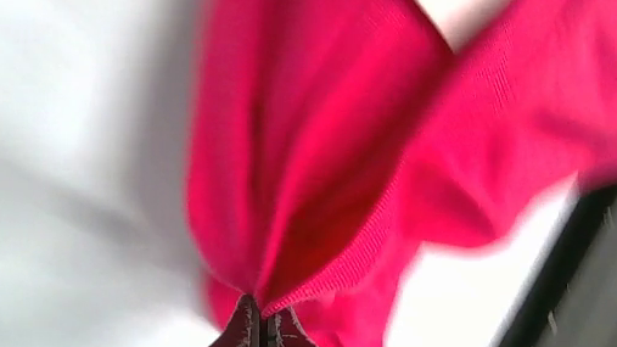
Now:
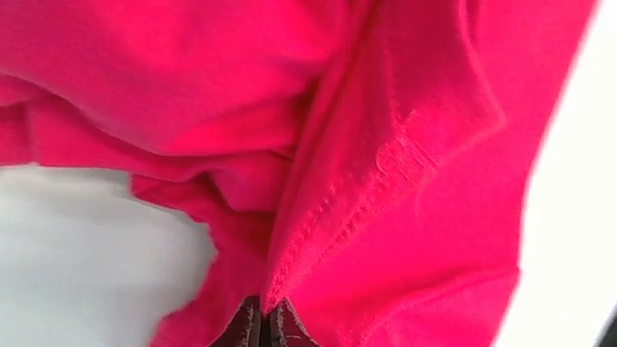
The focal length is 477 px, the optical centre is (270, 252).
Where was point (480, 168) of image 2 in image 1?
[398, 275]
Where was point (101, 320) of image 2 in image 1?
out of view
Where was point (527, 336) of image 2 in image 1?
out of view
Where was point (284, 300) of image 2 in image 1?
moved
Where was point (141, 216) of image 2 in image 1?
[114, 272]
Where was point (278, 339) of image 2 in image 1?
on the gripper
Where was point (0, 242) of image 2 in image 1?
out of view
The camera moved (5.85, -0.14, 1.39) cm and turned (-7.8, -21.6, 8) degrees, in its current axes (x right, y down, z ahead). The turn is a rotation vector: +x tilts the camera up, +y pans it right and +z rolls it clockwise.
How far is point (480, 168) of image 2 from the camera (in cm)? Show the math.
In image 1: (398, 275)
Lens distortion: small
Without the rotation = (398, 275) rotated by (7.8, 21.6, -8) degrees = (623, 171)
Shift in x = 623 - 480 = 143 px
Pixels from centre = 623 - 270 = 353 px
Depth = (focal length * move right - pixels from centre * move ahead) / shift = (477 * 5.85 - 353 * 1.39) / 143 = (2790.45 - 490.67) / 143 = 2299.78 / 143 = 16.1 cm
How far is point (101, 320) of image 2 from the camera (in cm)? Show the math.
In image 1: out of view, so can't triangulate
Estimated depth: about 18.7 cm
